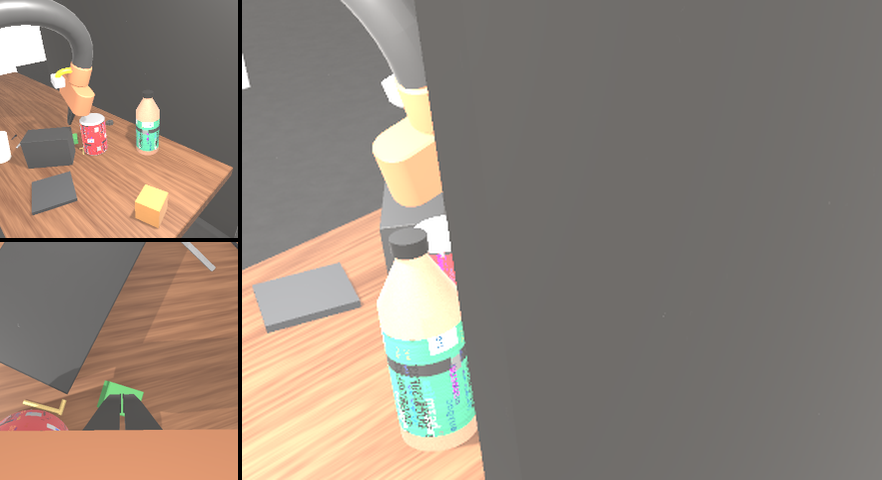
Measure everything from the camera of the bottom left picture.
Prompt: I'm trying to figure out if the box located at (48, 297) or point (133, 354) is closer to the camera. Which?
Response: The box located at (48, 297)

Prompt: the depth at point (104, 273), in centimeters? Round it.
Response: 14 centimeters

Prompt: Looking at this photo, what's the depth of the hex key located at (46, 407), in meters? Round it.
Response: 0.21 meters

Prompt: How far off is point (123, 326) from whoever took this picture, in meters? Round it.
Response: 0.23 meters

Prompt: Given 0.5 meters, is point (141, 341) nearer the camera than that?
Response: Yes

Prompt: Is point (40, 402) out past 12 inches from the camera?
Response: No

